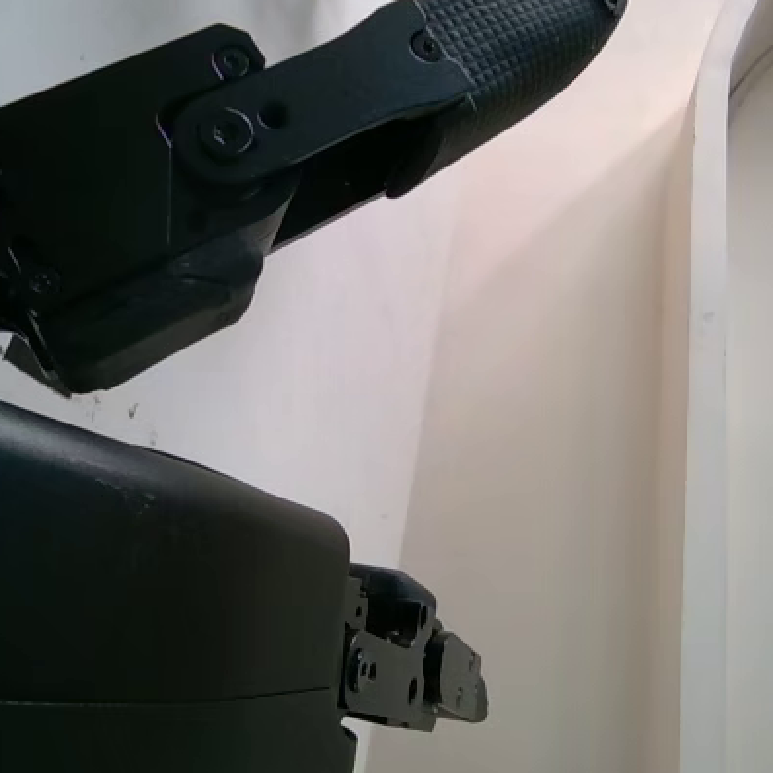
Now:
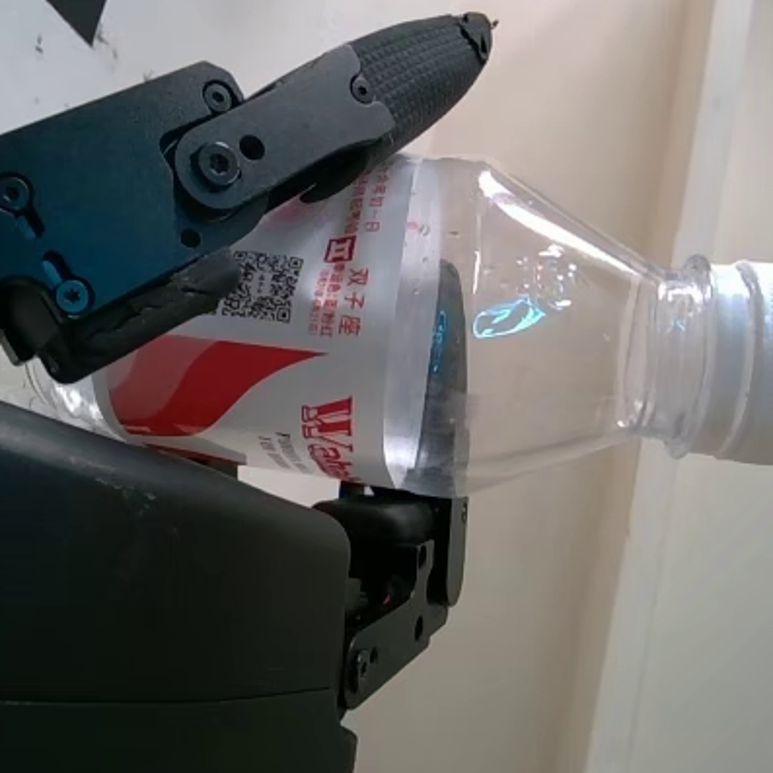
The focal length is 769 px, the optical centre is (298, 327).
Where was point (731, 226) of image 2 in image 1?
[739, 430]
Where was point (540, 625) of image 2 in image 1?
out of view
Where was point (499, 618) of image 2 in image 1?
out of view
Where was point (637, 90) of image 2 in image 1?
[626, 298]
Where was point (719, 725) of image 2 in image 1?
out of view
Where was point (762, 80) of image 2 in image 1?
[746, 284]
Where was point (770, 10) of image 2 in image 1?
[743, 219]
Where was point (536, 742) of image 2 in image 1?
out of view
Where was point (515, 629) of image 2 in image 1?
out of view
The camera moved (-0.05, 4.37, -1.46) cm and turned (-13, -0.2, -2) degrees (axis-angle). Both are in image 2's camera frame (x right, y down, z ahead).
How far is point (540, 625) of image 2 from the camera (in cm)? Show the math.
Same point in image 1: out of view, so can't triangulate
Depth ≈ 65.5 cm
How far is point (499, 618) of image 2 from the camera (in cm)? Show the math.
Same point in image 1: out of view, so can't triangulate
Depth ≈ 66.1 cm
